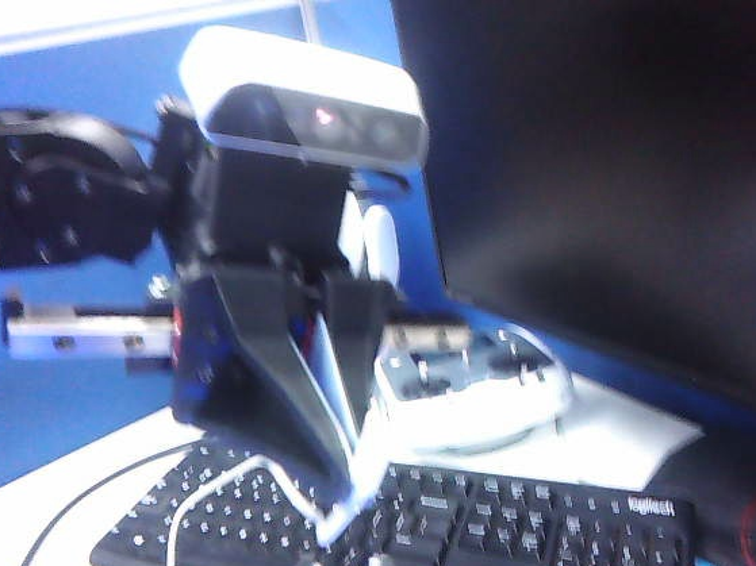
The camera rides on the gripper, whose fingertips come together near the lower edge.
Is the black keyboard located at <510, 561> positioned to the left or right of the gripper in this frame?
Right.

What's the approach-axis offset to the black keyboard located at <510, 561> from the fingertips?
Roughly 20.0 cm.

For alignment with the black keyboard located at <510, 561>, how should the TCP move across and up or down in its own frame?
Right: 7.5 cm, down: 26.1 cm.

